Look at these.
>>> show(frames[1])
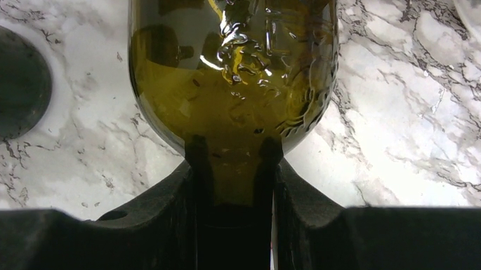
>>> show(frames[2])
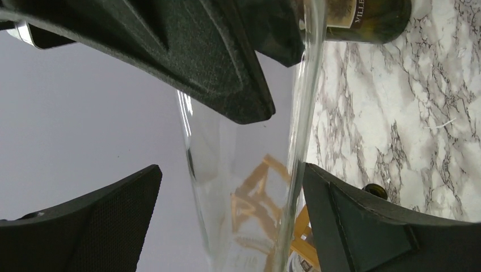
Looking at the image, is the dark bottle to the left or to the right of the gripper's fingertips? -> right
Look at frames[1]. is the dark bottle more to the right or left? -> left
